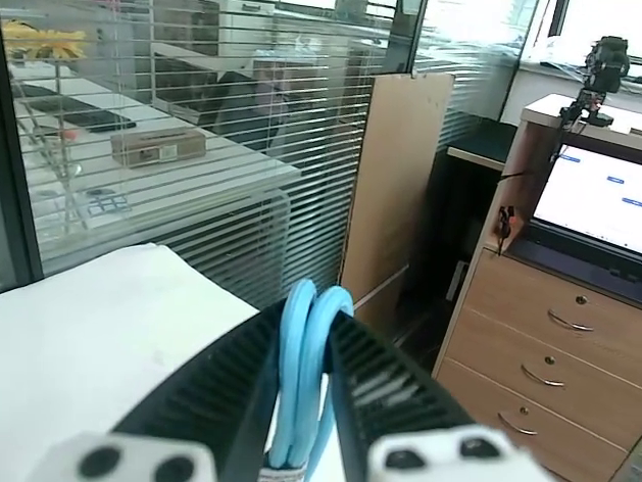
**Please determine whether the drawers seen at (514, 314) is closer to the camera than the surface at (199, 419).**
No

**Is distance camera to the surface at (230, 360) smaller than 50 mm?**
No

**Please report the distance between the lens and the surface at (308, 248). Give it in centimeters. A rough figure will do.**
128 cm

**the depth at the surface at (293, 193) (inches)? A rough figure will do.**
45 in

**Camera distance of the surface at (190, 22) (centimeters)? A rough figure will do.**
76 cm

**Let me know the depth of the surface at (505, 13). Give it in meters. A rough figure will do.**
1.73 m

